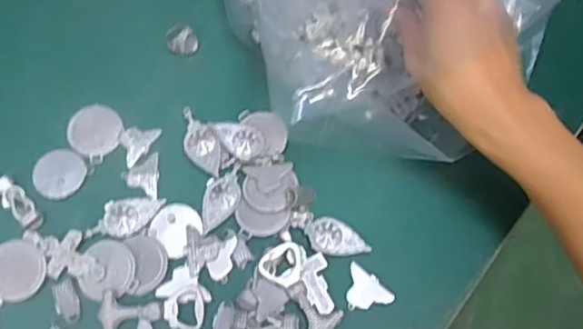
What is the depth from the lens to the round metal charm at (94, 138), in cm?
42.9
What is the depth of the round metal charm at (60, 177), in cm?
41.3
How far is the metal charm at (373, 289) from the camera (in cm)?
39.5
